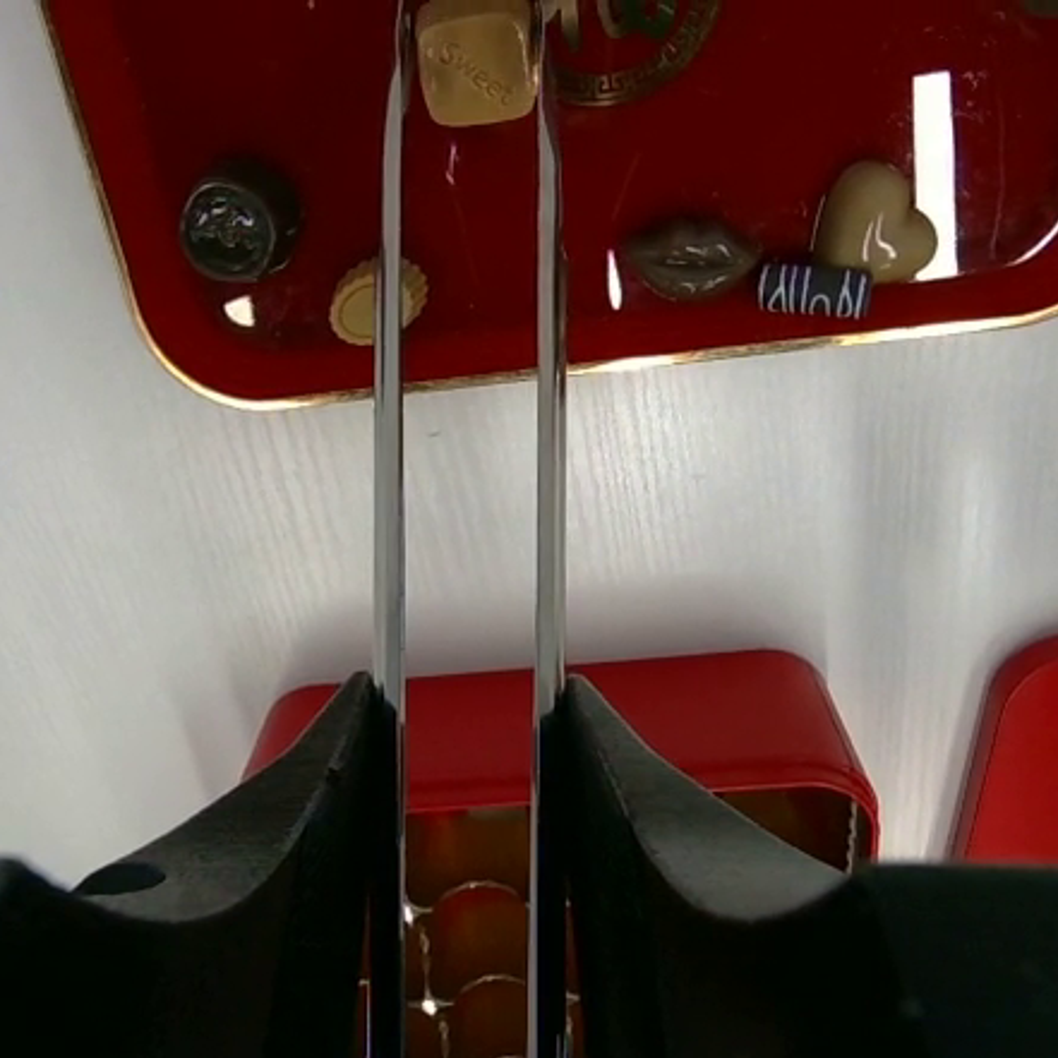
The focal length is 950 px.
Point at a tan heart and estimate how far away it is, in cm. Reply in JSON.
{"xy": [874, 229], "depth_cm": 21.7}
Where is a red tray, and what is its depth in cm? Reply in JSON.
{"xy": [1040, 133], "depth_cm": 21.5}
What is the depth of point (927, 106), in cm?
21.4
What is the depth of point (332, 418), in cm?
26.1
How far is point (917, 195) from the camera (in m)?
0.223
